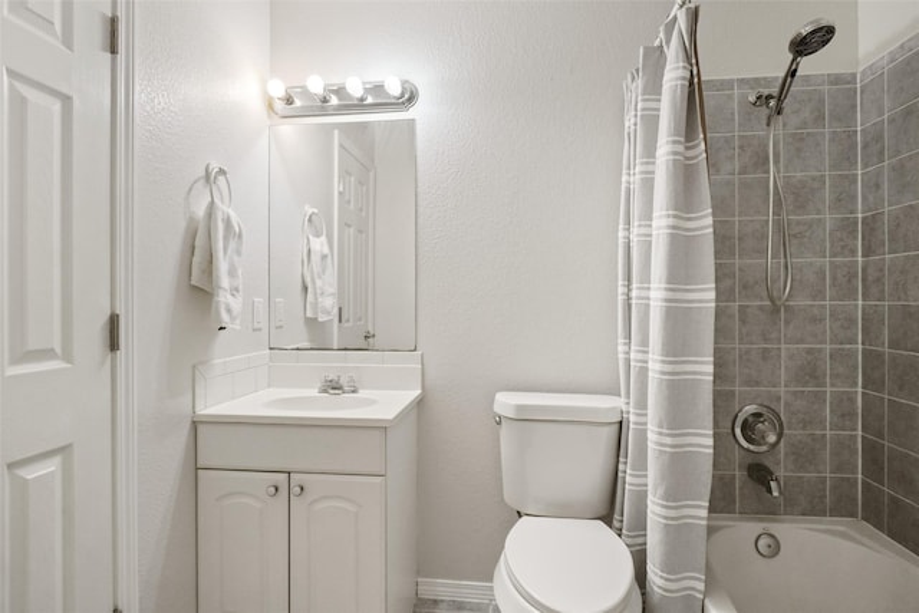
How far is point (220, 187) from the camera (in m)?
1.593
